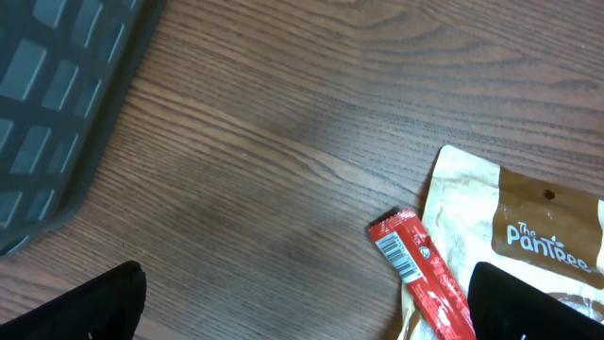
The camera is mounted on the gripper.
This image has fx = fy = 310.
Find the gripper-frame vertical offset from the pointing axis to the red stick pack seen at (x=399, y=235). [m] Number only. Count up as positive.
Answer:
-0.057
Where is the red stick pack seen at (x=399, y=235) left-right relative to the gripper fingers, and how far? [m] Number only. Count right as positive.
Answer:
0.065
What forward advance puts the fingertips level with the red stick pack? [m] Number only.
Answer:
0.095
